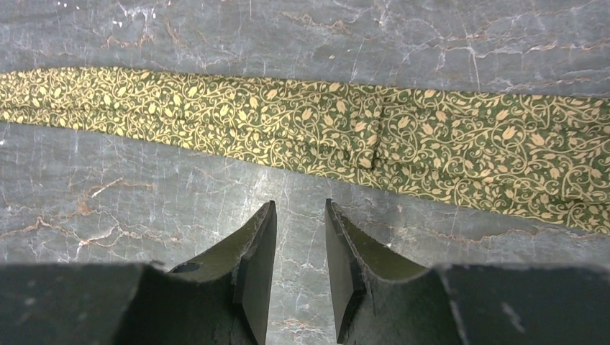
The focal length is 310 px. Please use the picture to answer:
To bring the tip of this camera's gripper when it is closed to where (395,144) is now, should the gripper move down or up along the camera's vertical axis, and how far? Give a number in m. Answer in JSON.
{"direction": "up", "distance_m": 0.034}

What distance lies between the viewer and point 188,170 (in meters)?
0.229

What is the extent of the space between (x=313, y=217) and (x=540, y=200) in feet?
0.432

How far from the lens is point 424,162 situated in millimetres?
185

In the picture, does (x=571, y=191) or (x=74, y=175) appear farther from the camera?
(x=74, y=175)

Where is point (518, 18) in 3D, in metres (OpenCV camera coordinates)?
(0.129, -0.093, 0.185)

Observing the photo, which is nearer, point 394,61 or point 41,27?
point 394,61

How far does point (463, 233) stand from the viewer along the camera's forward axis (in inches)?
7.33

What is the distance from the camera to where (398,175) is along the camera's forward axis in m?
0.191

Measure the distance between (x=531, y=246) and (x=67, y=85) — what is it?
0.344 m

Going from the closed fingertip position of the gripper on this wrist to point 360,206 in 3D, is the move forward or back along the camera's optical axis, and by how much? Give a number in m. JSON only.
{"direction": "forward", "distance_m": 0.051}

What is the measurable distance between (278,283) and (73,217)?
0.588 feet

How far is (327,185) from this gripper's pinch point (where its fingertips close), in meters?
0.060

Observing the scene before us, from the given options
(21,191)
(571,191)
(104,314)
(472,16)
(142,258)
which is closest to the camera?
(104,314)

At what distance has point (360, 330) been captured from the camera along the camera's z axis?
0.065 m

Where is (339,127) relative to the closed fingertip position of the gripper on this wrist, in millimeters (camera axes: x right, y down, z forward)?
(24, -45, 43)

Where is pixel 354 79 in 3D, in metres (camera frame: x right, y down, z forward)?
(0.034, -0.062, 0.205)

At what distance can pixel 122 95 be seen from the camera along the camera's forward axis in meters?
0.230

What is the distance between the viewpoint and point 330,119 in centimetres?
19.4

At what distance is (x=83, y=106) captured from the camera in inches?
9.42

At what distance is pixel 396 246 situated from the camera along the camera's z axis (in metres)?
0.194

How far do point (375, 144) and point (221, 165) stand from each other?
10.9 centimetres

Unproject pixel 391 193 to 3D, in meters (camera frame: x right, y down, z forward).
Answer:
(0.056, 0.013, 0.197)

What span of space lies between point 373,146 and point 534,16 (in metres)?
0.122

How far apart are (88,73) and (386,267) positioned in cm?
27.0

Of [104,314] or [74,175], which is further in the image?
[74,175]

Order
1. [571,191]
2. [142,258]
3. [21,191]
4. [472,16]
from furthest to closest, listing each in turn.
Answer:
[21,191]
[142,258]
[472,16]
[571,191]
